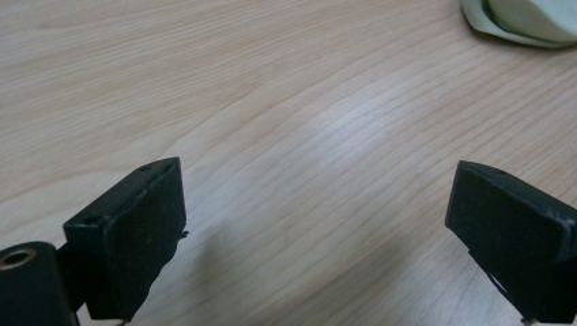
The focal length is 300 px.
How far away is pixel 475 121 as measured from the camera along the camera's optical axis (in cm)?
14.1

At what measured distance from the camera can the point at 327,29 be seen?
0.550 feet

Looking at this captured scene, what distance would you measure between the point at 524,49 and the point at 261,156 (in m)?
0.16

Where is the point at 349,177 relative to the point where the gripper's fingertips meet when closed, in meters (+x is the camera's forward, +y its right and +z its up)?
(0.012, 0.016, 0.002)

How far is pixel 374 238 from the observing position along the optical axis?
114 millimetres

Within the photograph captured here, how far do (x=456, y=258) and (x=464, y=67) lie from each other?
10.4 cm

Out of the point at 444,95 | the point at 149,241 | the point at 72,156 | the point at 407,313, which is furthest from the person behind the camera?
the point at 444,95

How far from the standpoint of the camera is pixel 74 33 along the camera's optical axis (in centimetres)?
16.0

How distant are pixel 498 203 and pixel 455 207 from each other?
0.059 feet

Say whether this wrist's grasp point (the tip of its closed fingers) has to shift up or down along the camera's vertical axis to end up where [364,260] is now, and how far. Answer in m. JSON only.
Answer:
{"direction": "down", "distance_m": 0.029}

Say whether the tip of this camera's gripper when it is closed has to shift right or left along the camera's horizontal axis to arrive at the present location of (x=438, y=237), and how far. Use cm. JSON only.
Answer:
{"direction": "right", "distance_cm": 4.9}

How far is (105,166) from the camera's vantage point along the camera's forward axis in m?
0.12

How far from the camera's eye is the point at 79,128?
13.2cm

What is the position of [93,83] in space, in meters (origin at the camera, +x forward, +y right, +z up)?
(0.144, -0.096, 0.039)

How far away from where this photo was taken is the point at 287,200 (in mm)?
120

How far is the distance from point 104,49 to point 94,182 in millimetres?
79

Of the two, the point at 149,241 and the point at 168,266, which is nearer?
the point at 149,241

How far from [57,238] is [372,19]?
0.614ft

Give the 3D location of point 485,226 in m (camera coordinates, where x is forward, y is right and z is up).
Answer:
(0.078, 0.053, -0.017)

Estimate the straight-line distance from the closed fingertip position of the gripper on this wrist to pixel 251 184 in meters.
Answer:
0.03

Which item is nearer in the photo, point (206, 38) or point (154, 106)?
point (154, 106)

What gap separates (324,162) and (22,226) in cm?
12.0

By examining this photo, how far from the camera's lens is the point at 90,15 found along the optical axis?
0.17 meters

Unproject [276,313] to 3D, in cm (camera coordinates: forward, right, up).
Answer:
(10.1, -0.4, -5.1)

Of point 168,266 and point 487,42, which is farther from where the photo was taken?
point 487,42

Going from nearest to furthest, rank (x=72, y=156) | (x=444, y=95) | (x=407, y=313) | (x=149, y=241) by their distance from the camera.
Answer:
(x=149, y=241) < (x=407, y=313) < (x=72, y=156) < (x=444, y=95)

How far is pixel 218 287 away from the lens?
0.10 m
